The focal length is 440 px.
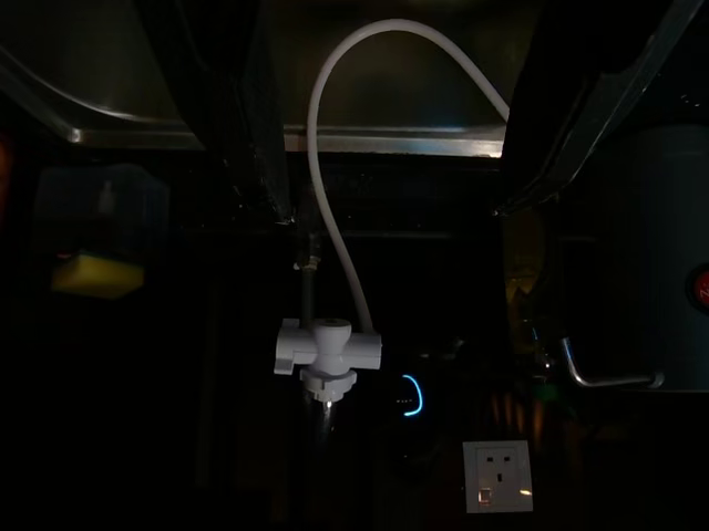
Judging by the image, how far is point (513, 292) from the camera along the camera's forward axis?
521 mm

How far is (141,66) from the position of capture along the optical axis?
44.5 centimetres

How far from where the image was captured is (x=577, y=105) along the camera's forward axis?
2.77 inches

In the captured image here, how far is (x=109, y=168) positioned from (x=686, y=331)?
606 mm

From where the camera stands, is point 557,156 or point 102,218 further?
point 102,218

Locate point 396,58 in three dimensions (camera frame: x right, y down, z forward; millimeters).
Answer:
(50, -244, 490)

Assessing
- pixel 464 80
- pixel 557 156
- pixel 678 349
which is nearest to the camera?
pixel 557 156

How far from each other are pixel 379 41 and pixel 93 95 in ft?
1.01

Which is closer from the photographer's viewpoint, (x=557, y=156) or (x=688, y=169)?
(x=557, y=156)

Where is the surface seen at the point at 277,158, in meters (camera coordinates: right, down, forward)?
(-0.015, -0.024, 0.089)

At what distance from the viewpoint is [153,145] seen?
0.49 m

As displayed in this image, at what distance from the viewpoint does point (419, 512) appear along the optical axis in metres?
0.53

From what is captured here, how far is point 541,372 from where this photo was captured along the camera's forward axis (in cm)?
50.1

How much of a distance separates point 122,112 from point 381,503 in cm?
53.5

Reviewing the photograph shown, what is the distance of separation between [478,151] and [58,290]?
1.683ft

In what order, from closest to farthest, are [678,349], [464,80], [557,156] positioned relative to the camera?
[557,156] → [678,349] → [464,80]

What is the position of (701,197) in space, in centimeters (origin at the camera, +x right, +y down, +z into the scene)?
(31.4, -7.0, 38.8)

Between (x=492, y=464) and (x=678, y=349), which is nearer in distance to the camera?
(x=678, y=349)

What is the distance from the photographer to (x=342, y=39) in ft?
1.56

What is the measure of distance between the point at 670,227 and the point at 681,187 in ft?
0.13

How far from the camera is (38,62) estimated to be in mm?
398

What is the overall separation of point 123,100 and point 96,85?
0.087ft

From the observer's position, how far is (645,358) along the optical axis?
38.5cm
